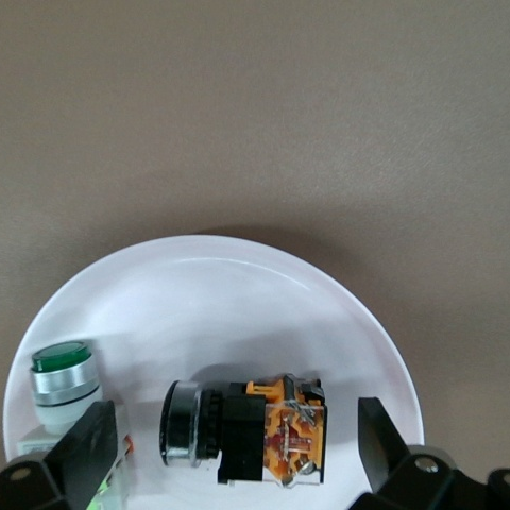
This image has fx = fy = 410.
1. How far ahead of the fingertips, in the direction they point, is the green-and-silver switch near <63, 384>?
15 mm
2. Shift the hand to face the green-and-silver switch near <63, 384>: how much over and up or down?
left by 77 mm, up by 2 mm
